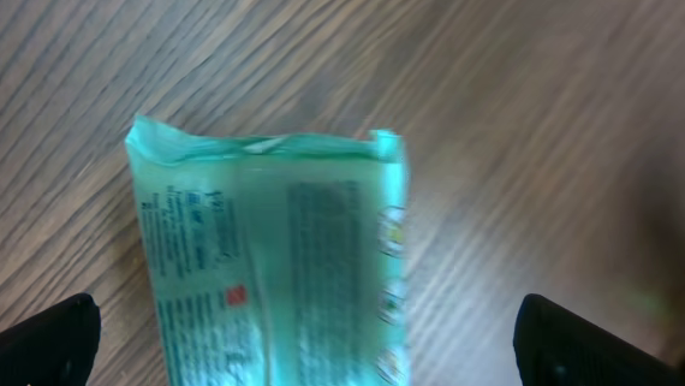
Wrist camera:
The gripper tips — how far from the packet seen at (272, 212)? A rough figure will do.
approx. 3 cm
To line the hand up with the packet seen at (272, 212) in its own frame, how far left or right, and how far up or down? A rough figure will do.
left by 1 cm, up by 2 cm
